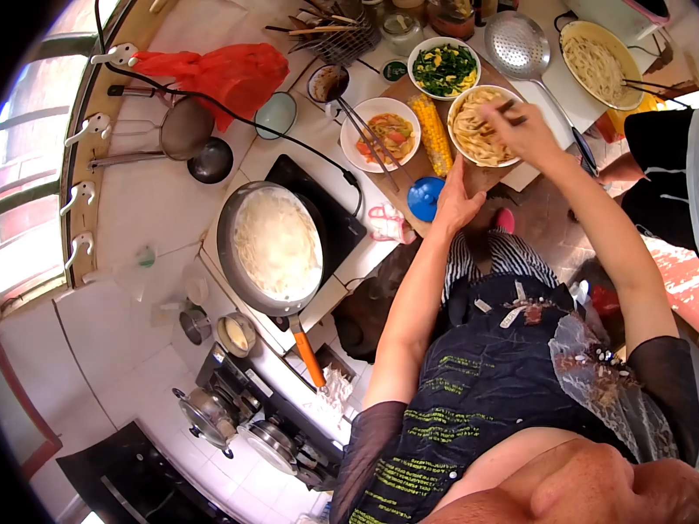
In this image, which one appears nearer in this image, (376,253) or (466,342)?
(466,342)

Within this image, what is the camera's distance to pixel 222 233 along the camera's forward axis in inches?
26.69

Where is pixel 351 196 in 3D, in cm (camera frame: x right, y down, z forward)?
(0.2, -14.9, 60.6)

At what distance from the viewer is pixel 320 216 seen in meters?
0.611

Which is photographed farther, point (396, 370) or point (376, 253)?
point (376, 253)

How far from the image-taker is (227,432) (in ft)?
2.562

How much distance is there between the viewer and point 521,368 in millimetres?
202

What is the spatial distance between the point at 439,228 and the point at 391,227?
0.150 m

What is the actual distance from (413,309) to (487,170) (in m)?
0.332

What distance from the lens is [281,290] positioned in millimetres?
676

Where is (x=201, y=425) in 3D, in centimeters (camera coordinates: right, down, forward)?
(-57.4, 58.7, 75.2)

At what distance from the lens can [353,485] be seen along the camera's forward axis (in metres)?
0.176

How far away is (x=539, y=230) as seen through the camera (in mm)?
1078

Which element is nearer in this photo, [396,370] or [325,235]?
[396,370]

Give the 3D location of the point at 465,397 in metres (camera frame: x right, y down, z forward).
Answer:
(0.105, 0.127, 0.210)

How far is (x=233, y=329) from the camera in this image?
907mm

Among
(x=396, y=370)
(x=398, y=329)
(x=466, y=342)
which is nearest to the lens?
(x=466, y=342)

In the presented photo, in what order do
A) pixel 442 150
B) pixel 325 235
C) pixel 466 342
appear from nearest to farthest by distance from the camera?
pixel 466 342 → pixel 442 150 → pixel 325 235

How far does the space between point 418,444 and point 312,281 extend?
47.6 cm

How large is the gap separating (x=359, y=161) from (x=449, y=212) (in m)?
0.216

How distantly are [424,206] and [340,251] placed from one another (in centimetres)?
21.6

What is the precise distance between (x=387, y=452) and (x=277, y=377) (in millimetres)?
813

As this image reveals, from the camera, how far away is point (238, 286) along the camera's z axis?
2.293ft
